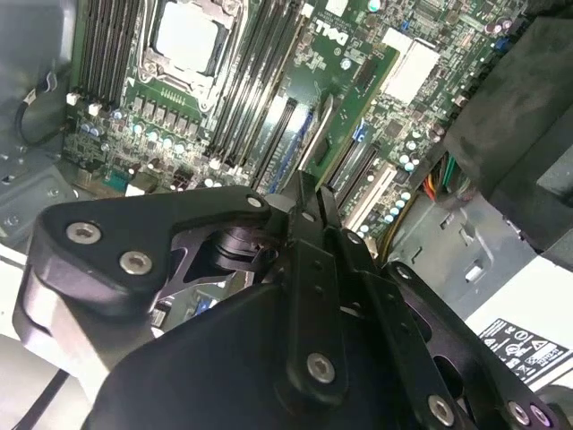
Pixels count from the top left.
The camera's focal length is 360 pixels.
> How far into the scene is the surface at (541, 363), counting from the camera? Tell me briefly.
Somewhere near 21.4 centimeters.
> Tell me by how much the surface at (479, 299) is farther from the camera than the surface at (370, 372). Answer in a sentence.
It's 12.6 centimeters farther away.
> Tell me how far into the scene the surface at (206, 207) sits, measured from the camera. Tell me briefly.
10.2 centimeters from the camera.
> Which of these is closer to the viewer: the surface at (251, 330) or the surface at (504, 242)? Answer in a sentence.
The nearer one is the surface at (251, 330).
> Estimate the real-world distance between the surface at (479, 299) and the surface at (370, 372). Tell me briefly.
~15.8 centimeters
